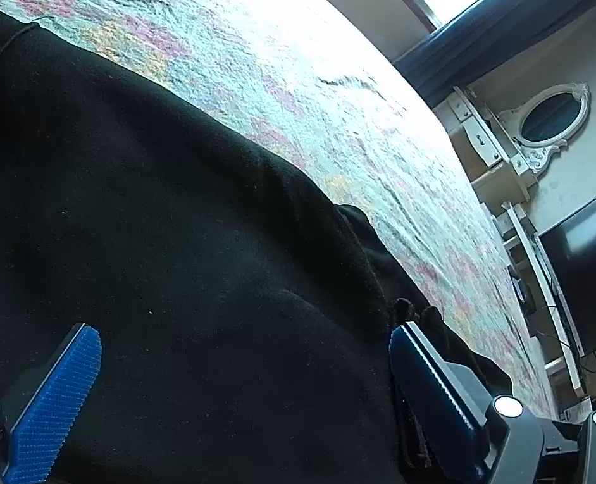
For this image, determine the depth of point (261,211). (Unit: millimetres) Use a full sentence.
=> From the viewpoint of this photo, point (261,211) is 212 mm away.
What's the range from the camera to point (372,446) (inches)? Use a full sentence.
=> The camera sees point (372,446) at a depth of 7.9 in.
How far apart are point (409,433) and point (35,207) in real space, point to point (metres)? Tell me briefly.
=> Straight-line distance, point (409,433) to point (35,207): 0.248 m.
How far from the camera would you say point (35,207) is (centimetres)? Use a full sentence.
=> Point (35,207) sits 11.9 cm from the camera.
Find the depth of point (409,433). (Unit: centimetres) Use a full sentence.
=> The estimated depth of point (409,433) from the camera is 22.8 cm.
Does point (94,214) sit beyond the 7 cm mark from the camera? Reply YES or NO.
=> YES
